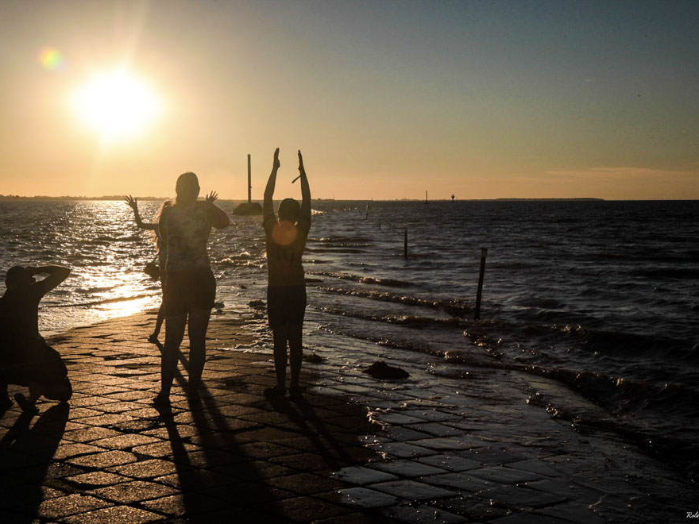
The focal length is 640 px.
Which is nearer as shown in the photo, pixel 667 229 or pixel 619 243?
pixel 619 243

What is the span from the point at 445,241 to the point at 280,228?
144 feet

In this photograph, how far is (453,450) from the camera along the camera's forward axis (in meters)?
5.34

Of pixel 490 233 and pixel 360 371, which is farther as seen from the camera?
pixel 490 233

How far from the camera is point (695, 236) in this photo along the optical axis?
179 feet

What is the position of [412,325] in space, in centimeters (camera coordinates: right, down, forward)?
(137, 138, 1399)

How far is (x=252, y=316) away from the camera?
13.2 m

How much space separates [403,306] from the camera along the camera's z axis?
17.2 metres

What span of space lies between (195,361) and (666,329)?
1159cm

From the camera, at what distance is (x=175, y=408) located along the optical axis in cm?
607

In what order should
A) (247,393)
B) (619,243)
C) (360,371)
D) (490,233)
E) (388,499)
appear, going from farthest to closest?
(490,233) > (619,243) > (360,371) > (247,393) > (388,499)

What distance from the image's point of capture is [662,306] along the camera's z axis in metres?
18.1

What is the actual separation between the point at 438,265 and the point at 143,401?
24603 mm

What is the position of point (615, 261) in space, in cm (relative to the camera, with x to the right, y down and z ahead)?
(1363, -2, 3322)

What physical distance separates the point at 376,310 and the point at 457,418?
9.64 metres

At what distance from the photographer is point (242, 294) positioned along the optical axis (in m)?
18.0

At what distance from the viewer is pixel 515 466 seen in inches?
201

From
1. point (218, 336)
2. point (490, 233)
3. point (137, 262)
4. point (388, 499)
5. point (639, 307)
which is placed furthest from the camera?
point (490, 233)

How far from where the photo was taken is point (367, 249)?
4148 cm

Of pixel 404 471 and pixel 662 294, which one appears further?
pixel 662 294

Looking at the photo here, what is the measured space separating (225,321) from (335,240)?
126ft

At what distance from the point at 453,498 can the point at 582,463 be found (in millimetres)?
1815

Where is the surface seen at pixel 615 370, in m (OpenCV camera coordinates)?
(4.35, 1.78, 10.60)
